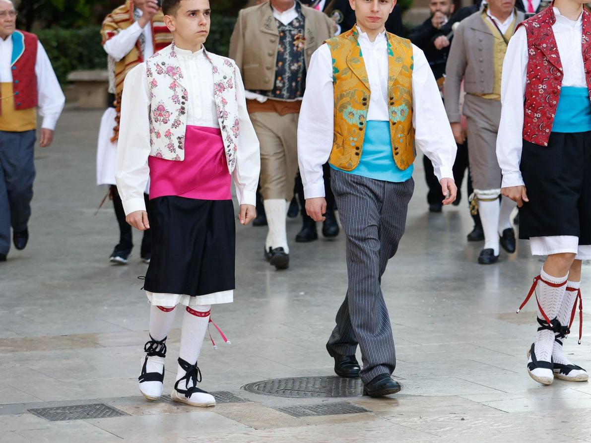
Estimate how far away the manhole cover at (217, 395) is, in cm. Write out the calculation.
Endpoints: (160, 398), (246, 398)
Physical size ≈ 37.7 cm
Size in the image = 246 − 160 = 86 px
Focal length ≈ 2290 px
Distance = focal length × physical size / size in the image = 2290 × 37.7 / 86 = 1003.9 cm
